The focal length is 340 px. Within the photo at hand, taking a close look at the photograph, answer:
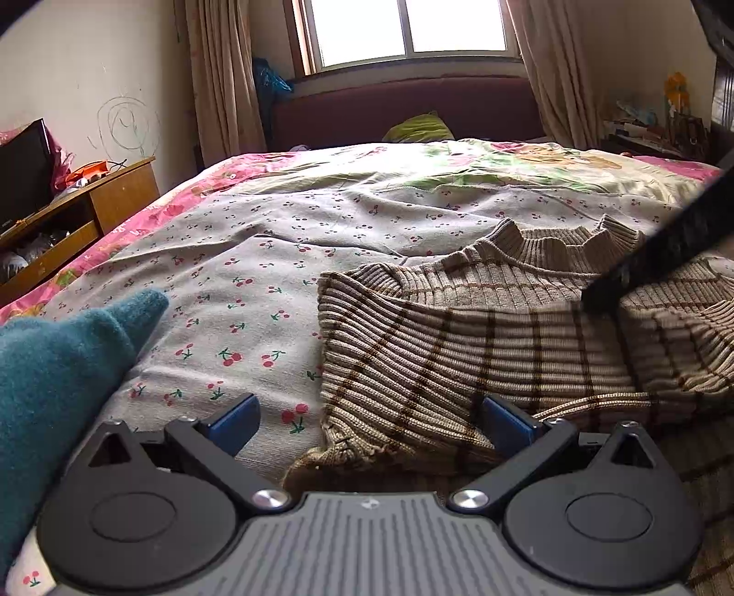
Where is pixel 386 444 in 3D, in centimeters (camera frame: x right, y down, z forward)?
(0.7, 4.9, 12.6)

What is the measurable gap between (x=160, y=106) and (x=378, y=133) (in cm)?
142.0

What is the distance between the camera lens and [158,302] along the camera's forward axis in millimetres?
229

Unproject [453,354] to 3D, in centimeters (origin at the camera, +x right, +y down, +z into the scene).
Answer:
(4.3, 1.8, 16.9)

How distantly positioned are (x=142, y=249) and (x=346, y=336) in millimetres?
377

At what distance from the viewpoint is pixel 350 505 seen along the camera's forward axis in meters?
0.059

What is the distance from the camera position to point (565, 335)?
16.4 centimetres

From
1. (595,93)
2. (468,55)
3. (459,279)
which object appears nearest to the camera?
(459,279)

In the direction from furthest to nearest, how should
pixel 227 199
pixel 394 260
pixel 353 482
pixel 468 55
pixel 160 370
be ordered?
pixel 468 55 → pixel 227 199 → pixel 394 260 → pixel 160 370 → pixel 353 482

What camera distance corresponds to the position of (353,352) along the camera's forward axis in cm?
16.9

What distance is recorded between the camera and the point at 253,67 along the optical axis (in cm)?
171.5

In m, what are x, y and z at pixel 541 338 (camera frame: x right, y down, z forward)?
(0.091, 0.011, 0.166)

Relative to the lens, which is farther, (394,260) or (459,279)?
(394,260)

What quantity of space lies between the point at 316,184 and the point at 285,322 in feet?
1.211

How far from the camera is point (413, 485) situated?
0.125m

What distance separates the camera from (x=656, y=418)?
0.114 m

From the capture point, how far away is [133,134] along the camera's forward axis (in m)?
1.419

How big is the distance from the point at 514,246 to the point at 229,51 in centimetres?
230.4

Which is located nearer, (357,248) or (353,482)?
(353,482)

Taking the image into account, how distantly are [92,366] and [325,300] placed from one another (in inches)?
6.46

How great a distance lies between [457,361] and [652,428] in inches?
4.29

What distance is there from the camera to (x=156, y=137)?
159.1 cm

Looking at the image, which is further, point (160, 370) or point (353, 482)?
point (160, 370)
